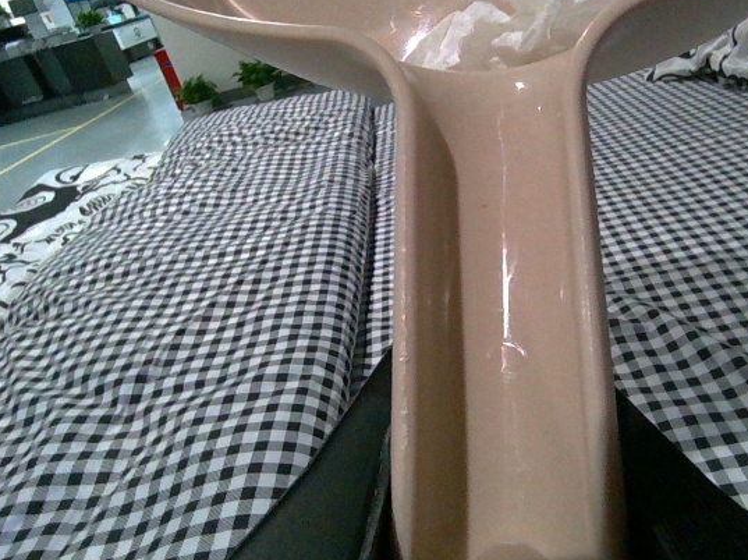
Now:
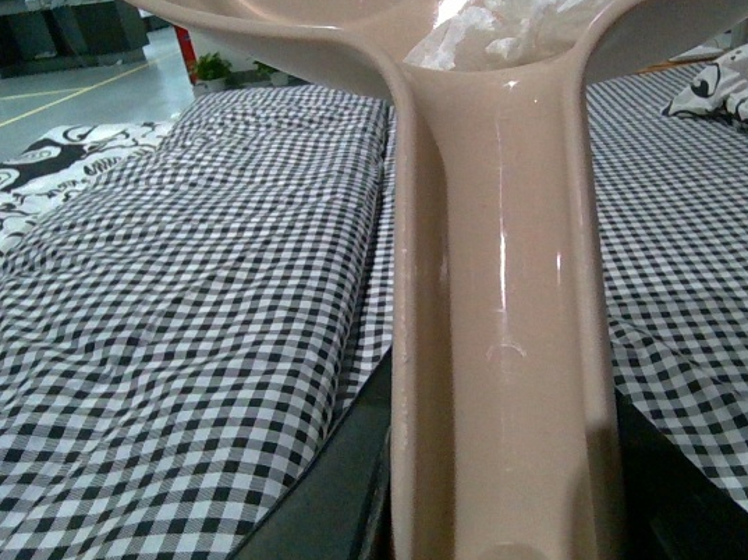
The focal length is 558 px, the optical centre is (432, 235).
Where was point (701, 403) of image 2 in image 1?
[712, 370]
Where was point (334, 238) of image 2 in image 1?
[331, 249]
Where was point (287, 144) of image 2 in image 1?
[275, 159]
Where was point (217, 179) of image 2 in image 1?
[210, 203]
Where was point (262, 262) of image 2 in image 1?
[261, 282]
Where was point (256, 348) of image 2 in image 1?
[263, 371]
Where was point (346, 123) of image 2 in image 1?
[332, 130]
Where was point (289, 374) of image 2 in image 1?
[297, 392]
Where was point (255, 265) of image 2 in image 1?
[255, 286]
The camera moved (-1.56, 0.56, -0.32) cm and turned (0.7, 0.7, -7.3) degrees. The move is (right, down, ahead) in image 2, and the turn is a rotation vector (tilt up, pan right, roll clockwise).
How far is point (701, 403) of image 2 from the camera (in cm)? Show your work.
Match in image 1: (712, 370)
Lens distortion: small
Without the rotation = (712, 370) rotated by (-0.7, -0.7, 7.3) degrees = (685, 410)
Shift in x = 685 - 701 = -16 px
Pixels from centre = 685 - 432 = 253 px
Depth = (focal length · move right - pixels from centre · move ahead) / shift = (558 · (-1.56) - 253 · (-0.32)) / (-16) = (-870.48 - (-80.96)) / (-16) = -789.52 / (-16) = 49.3 cm
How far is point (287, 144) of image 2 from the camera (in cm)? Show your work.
Match in image 1: (275, 159)
Lens distortion: small
Without the rotation = (275, 159) rotated by (-0.7, -0.7, 7.3) degrees = (278, 146)
Shift in x = 278 - 287 = -9 px, too small to triangulate
Depth by eye ≈ 105.2 cm
